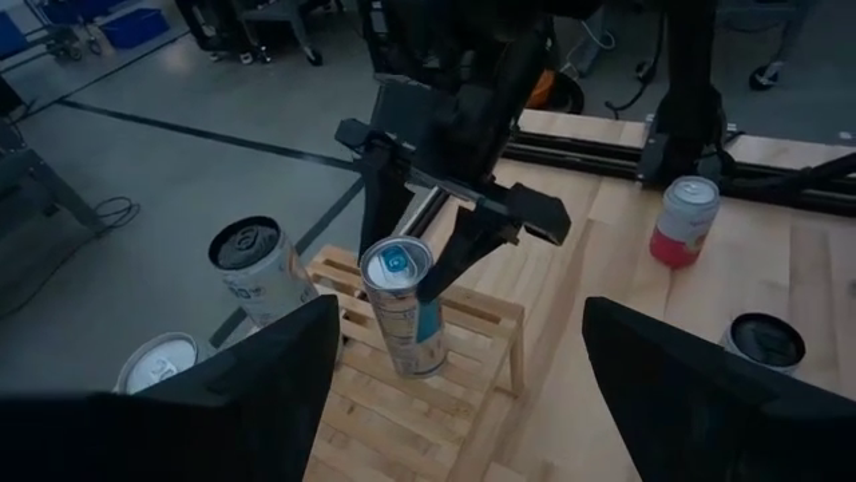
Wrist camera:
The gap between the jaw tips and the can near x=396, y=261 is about 20.3 cm.
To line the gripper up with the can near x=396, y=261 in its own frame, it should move 3.5 cm left and 6.1 cm down.
